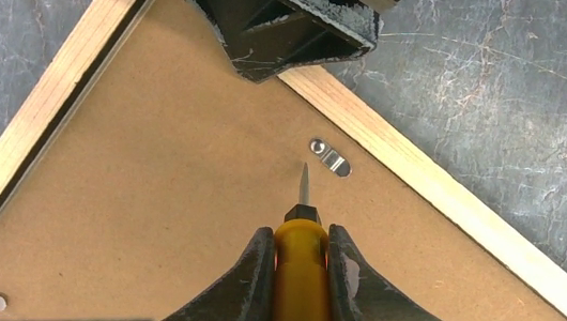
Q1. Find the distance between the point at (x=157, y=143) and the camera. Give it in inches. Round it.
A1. It's roughly 9 in from the lens.

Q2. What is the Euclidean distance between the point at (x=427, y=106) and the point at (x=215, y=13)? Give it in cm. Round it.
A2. Roughly 11 cm in a straight line.

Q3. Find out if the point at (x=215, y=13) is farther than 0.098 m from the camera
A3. Yep.

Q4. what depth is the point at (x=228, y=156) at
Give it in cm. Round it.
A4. 22 cm or so.

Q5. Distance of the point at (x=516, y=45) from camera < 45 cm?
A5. Yep.

